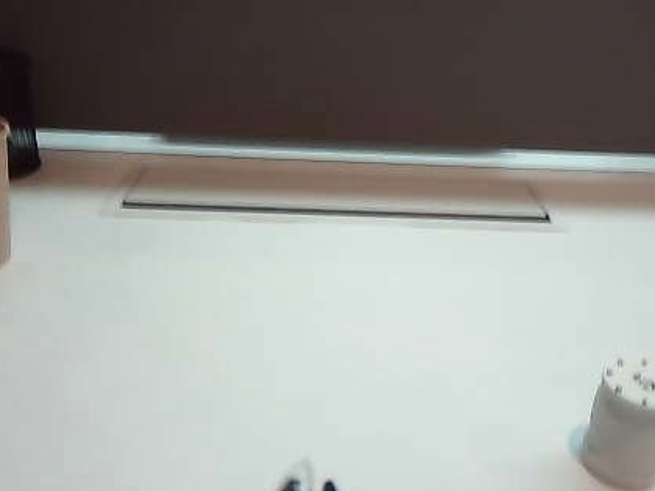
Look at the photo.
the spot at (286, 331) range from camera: 45.1 centimeters
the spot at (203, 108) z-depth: 70.1 centimeters
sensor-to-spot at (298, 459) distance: 35.2 centimeters
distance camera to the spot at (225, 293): 48.9 centimeters
